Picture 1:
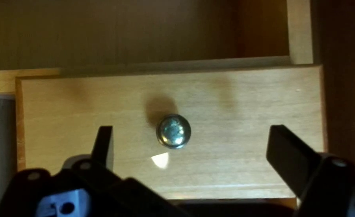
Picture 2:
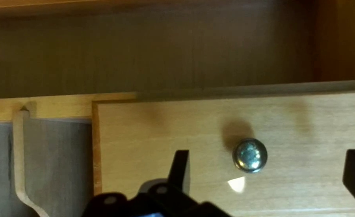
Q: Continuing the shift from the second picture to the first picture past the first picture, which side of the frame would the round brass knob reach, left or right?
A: left
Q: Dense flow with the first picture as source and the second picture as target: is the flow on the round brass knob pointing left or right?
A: right
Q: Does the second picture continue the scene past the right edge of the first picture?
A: no
